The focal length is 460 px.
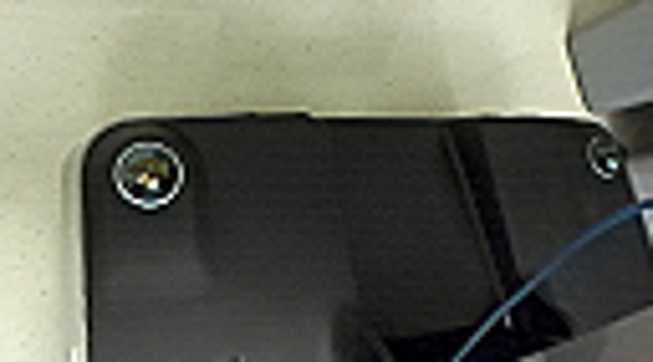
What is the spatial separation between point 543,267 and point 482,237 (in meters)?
0.070

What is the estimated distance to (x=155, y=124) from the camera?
1.278 feet

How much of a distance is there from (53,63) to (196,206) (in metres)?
0.400

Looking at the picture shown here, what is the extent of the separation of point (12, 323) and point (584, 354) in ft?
2.030

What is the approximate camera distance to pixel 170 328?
0.366 meters

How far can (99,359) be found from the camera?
0.345 metres

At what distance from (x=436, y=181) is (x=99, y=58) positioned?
1.628 ft

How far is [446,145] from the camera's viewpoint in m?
0.563

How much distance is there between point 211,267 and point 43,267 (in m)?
0.338

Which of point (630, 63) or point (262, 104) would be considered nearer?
point (262, 104)

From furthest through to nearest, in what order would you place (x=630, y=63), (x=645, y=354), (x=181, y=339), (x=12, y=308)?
(x=630, y=63), (x=12, y=308), (x=181, y=339), (x=645, y=354)

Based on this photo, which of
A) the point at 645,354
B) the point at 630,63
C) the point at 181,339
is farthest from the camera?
the point at 630,63

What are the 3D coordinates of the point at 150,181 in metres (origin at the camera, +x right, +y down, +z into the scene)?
(-0.143, 0.000, 0.370)

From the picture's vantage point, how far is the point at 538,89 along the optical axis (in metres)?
0.991

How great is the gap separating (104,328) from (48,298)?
29.9cm

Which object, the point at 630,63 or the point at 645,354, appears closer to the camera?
the point at 645,354

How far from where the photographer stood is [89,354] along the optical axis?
13.50 inches

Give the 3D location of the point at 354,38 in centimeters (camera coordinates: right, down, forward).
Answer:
(4.9, -25.6, 83.3)

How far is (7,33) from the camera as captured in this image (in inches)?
24.08

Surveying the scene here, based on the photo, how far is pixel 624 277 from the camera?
563 millimetres

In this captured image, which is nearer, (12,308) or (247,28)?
(12,308)

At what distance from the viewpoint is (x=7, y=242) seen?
57.6cm

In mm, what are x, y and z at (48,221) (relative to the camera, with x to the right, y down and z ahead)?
(-366, 54, 597)
